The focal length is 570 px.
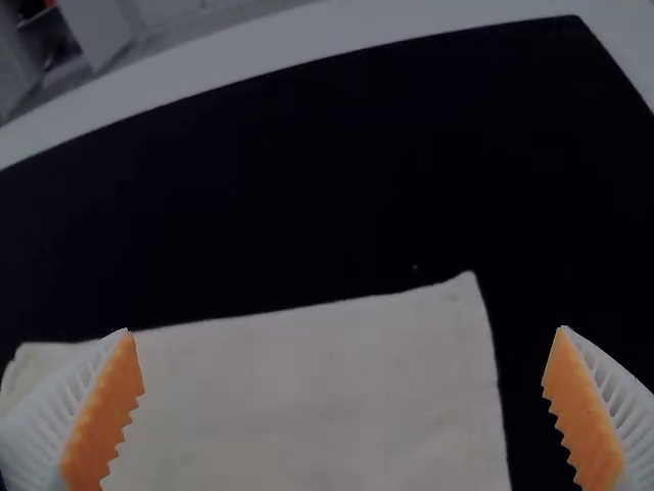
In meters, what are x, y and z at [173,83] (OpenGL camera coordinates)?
(-0.245, 0.262, -0.793)

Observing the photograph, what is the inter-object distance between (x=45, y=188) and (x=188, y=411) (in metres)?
0.474

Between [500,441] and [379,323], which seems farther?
[379,323]

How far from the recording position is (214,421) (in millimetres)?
360

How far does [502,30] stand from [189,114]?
40.3cm

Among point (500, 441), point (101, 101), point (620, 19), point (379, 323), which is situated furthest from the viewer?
point (101, 101)

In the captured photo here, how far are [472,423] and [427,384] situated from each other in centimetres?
4.1

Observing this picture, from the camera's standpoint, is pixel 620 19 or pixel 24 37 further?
pixel 24 37

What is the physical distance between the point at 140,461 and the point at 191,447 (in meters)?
0.043

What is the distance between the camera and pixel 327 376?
1.187 feet

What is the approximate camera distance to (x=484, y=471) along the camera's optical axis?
287 mm

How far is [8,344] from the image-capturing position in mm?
484

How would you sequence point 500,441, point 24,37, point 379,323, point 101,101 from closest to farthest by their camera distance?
point 500,441 < point 379,323 < point 101,101 < point 24,37

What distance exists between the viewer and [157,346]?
422 mm

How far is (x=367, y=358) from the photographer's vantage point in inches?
14.26

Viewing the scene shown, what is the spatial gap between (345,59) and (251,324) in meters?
0.382

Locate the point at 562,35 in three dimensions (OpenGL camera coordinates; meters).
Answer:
(0.270, 0.261, -0.568)

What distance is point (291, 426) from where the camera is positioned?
1.130 ft

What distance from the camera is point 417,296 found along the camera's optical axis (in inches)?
15.11

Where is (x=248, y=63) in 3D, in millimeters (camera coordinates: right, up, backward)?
(-121, 271, -750)

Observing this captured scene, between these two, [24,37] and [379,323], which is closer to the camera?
[379,323]

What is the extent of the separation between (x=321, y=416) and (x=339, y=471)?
41mm

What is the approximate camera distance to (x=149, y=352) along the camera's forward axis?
42.0cm
